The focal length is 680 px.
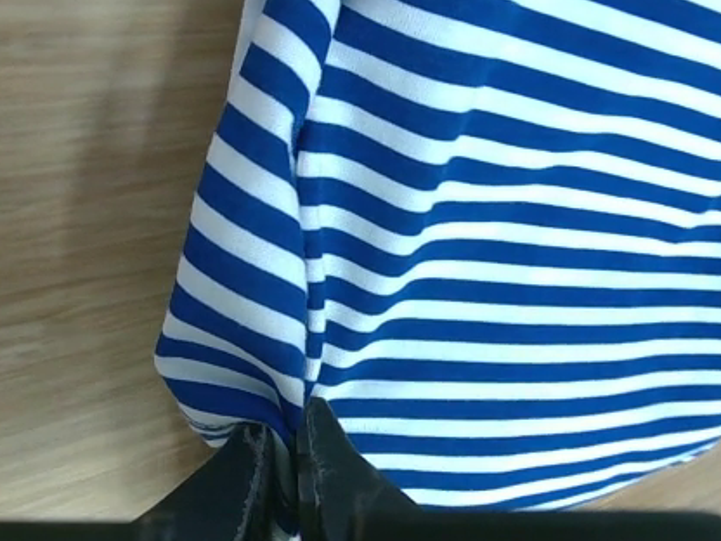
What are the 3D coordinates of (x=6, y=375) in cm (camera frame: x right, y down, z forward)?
(-6.9, 2.0, 12.5)

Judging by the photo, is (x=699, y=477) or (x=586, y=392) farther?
(x=699, y=477)

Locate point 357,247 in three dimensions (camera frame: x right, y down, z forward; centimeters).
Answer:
(-0.1, -0.5, 15.0)

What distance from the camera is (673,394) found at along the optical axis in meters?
0.252

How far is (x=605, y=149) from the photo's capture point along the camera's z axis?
0.182 meters

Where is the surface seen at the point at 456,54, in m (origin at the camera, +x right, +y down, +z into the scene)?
(0.018, -0.042, 0.137)

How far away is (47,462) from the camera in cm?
13.7

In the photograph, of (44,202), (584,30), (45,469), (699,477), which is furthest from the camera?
(699,477)

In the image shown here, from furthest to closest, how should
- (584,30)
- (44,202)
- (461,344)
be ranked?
1. (461,344)
2. (584,30)
3. (44,202)

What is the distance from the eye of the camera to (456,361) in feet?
0.613

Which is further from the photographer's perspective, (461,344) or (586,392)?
(586,392)

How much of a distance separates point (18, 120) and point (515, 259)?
4.86 inches

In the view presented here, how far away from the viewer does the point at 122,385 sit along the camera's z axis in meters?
0.141

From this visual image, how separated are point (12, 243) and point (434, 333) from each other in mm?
104

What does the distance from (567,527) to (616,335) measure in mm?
200

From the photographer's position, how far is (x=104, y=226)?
12.6 centimetres

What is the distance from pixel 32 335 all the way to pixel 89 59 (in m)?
0.052

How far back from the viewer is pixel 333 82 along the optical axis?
136 millimetres

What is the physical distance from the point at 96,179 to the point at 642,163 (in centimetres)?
14.2

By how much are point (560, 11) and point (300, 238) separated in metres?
0.079

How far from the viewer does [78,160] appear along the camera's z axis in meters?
0.119

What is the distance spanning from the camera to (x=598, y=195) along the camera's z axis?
7.44 inches

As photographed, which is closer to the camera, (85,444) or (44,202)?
(44,202)
